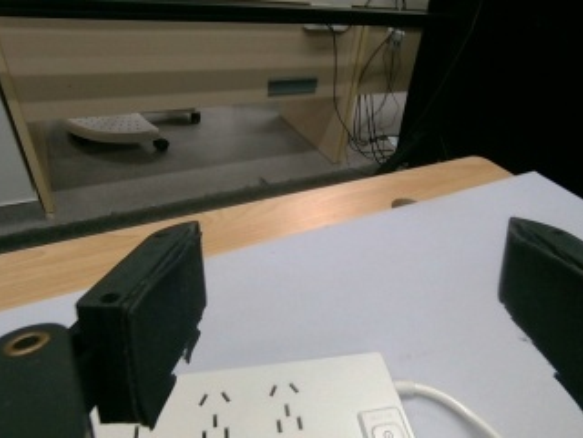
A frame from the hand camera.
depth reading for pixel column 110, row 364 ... 66 mm
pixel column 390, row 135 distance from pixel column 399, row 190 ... 1469 mm
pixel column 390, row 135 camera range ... 1939 mm
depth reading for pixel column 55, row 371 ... 55 mm
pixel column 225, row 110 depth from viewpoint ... 2187 mm
